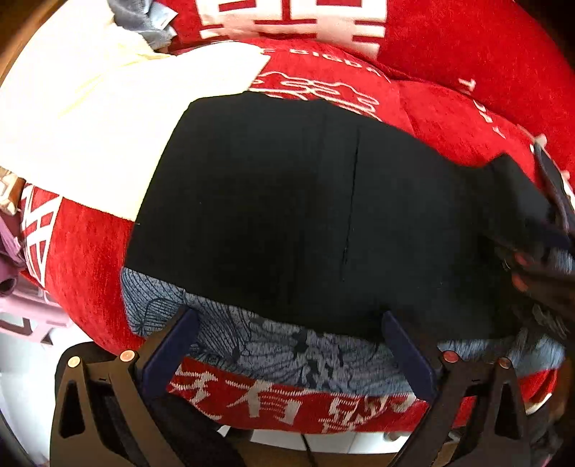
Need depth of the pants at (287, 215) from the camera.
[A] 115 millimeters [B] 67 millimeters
A
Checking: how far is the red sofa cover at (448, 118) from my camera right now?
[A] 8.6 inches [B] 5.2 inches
A
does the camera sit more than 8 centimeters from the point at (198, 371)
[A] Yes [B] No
A
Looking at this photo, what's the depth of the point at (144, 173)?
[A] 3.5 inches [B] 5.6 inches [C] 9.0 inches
B
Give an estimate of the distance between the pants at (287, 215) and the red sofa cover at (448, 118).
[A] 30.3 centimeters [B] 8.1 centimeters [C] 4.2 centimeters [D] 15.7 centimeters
A
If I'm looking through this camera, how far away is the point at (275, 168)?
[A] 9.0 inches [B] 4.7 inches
B
